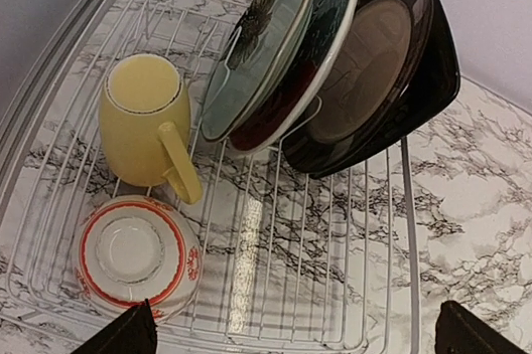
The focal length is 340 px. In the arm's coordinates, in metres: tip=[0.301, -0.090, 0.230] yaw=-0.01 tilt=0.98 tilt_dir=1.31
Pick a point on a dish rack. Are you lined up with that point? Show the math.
Dish rack: at (308, 292)
Where the gripper would land if lowered straight down: (211, 320)
Error right in the image ≈ 0.096 m
Error up in the image ≈ 0.032 m
Image right, in the arm's axes = (cos(yaw), sin(yaw)) = (cos(-0.01), sin(-0.01)) = (1.000, -0.010)
Image up, in the arm's axes = (-sin(yaw), cos(yaw)) = (0.010, 1.000)
Move = error right × image right + error up × image up = 0.096 × (1.000, -0.010) + 0.032 × (0.010, 1.000) = (0.096, 0.031) m
Target = tip + move = (0.301, -0.090) + (0.096, 0.031) = (0.397, -0.059) m
Length of the move = √(0.096² + 0.031²) = 0.101 m
Lined up (within 0.02 m)? 0.101 ≥ 0.02, so no
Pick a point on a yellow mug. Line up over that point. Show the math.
Yellow mug: at (145, 109)
Where the gripper would land if lowered straight down: (211, 320)
Error right in the image ≈ -0.070 m
Error up in the image ≈ 0.128 m
Image right, in the arm's axes = (cos(yaw), sin(yaw)) = (cos(-0.01), sin(-0.01)) = (1.000, -0.010)
Image up, in the arm's axes = (-sin(yaw), cos(yaw)) = (0.010, 1.000)
Move = error right × image right + error up × image up = -0.070 × (1.000, -0.010) + 0.128 × (0.010, 1.000) = (-0.069, 0.129) m
Target = tip + move = (0.301, -0.090) + (-0.069, 0.129) = (0.232, 0.039) m
Length of the move = √((-0.069)² + 0.129²) = 0.146 m
Already lined up (within 0.02 m)? 0.146 ≥ 0.02, so no
